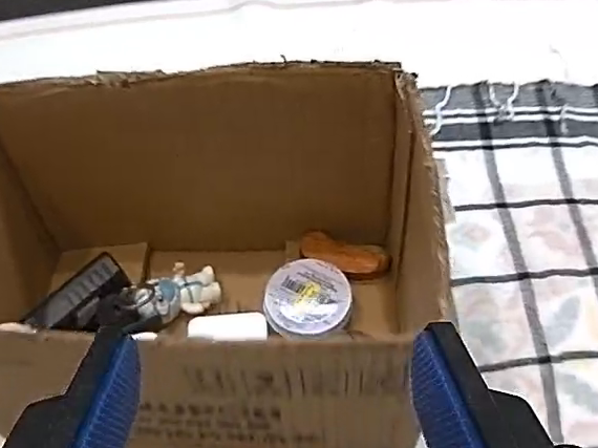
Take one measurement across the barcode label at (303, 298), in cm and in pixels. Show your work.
True size ≈ 5.1 cm
Opposite edges: (262, 298), (353, 298)
Size in pixels = 353 − 262 = 91 px
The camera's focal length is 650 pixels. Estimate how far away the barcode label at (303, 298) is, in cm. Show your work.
Depth = focal length × true size / size in pixels = 650 × 5.1 / 91 = 36.4 cm
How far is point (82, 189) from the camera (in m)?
0.378
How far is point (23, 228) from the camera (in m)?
0.375
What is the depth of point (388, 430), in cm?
26.9
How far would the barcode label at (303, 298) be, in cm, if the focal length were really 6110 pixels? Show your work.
Depth = focal length × true size / size in pixels = 6110 × 5.1 / 91 = 342.4 cm
